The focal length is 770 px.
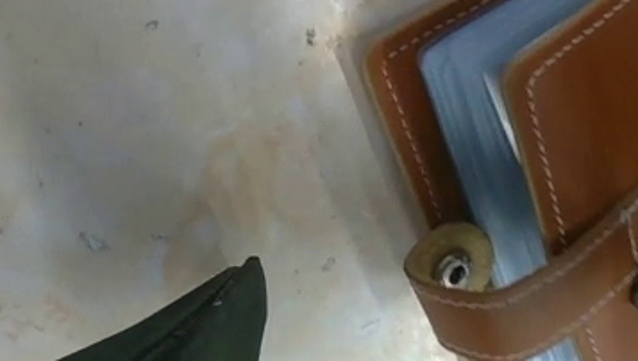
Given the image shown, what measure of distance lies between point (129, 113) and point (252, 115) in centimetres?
2.2

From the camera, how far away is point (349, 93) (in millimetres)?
156

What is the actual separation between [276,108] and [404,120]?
0.025m

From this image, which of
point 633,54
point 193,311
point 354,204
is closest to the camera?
point 193,311

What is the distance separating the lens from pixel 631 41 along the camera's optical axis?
0.140 m

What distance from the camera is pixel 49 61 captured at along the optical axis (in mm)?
135

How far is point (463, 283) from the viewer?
166 millimetres

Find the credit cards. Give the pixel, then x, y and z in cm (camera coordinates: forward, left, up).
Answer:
(467,111), at (14.7, -2.9, 1.3)

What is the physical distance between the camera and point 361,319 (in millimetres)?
175

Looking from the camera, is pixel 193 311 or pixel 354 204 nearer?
pixel 193 311

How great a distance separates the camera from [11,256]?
0.471 ft

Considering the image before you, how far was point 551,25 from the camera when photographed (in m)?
0.140

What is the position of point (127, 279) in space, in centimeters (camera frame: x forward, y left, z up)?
(15.3, 3.5, -1.9)

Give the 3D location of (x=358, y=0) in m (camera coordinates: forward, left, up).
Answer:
(0.150, -0.008, 0.035)

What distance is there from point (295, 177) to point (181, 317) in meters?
0.048

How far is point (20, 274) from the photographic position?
14.5 centimetres

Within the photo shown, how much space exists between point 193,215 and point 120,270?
1.6 cm

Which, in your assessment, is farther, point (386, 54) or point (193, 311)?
point (386, 54)
